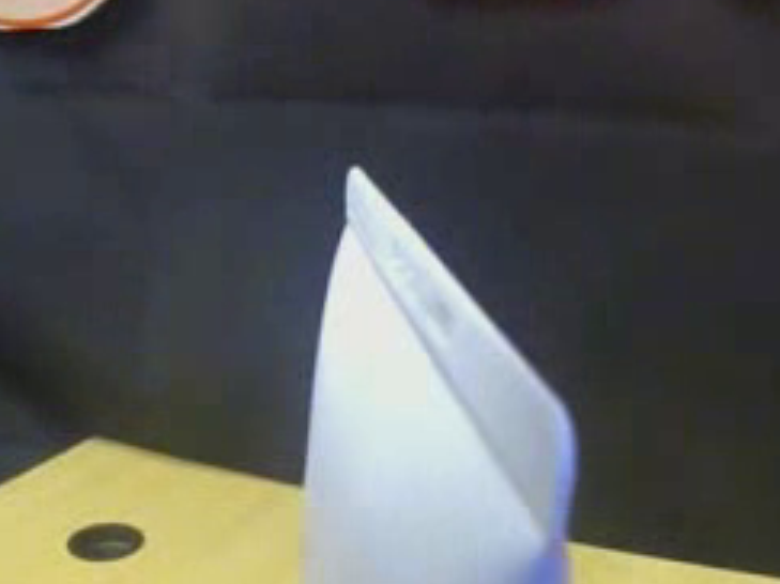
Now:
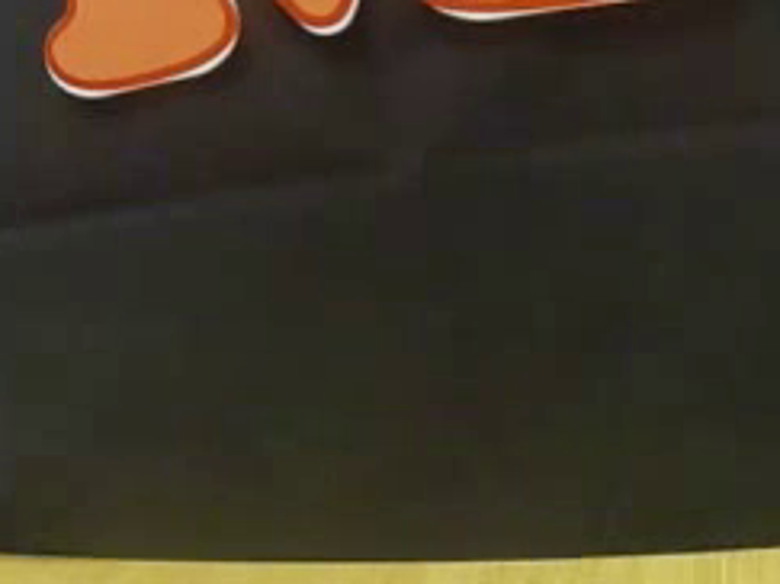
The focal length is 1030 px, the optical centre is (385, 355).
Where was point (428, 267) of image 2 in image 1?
[765, 242]
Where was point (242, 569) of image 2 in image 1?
hidden
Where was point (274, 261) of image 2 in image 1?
[600, 200]
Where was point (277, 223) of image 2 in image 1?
[618, 160]
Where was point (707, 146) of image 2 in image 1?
out of view
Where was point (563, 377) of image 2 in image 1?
out of view
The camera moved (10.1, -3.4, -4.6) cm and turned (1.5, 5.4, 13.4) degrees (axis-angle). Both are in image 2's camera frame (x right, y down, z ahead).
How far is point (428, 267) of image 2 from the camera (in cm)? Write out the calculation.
Same point in image 1: (765, 242)
Lens distortion: too large to triangulate
Depth by eye ≈ 54.5 cm
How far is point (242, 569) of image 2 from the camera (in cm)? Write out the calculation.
Same point in image 1: hidden, so can't triangulate
Depth by eye ≈ 72.1 cm
